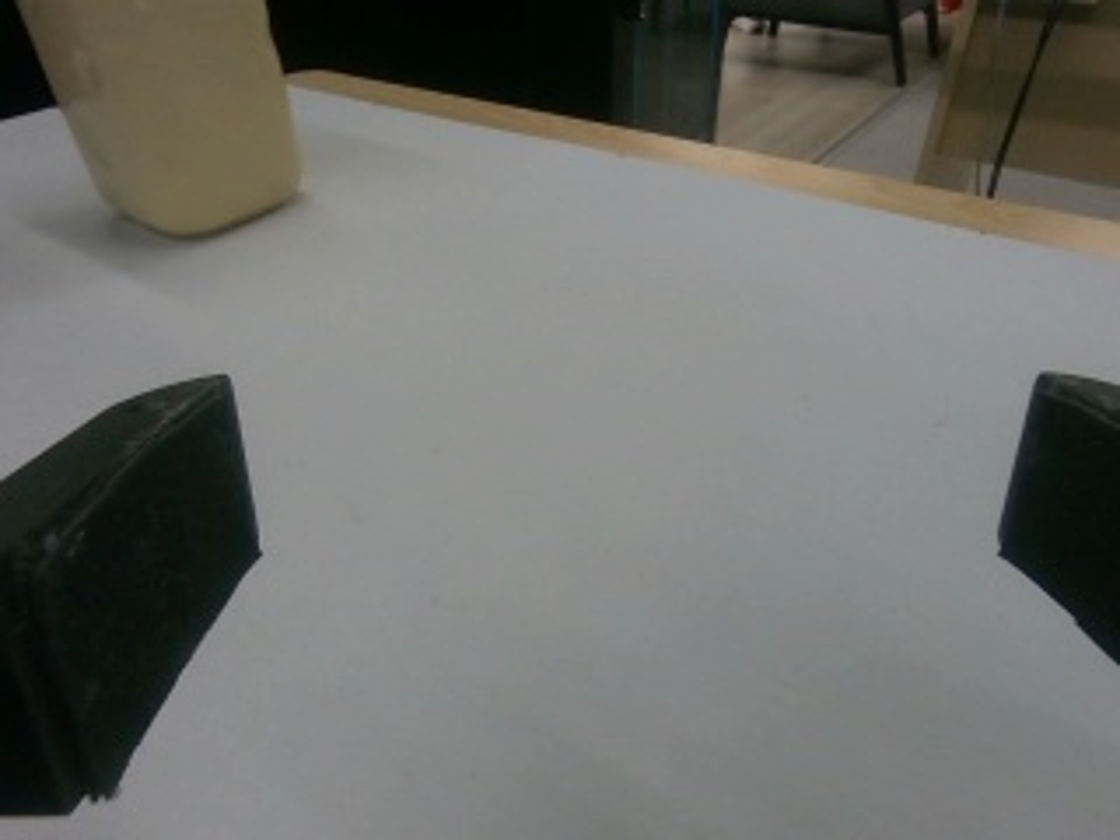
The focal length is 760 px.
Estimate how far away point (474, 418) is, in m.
0.257
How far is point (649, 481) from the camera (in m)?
0.230
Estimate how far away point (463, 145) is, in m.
0.473
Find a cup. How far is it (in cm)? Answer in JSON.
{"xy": [173, 110], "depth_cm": 33.1}
